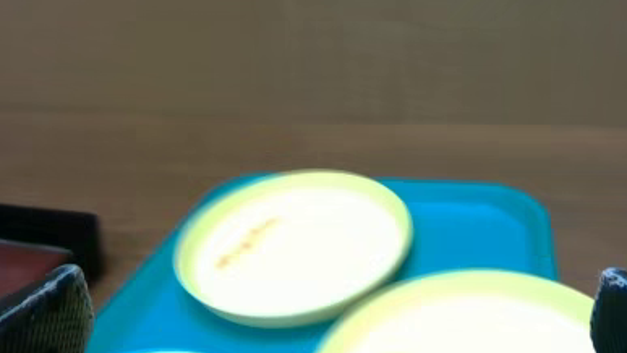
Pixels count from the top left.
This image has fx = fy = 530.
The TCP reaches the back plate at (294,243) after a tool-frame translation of 3.9 cm left, 21.7 cm down and 27.7 cm forward.
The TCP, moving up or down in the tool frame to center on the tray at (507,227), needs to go 19.8 cm down.
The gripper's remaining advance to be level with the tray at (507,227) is 27.6 cm.
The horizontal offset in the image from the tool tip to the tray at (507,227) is 13.6 cm right.
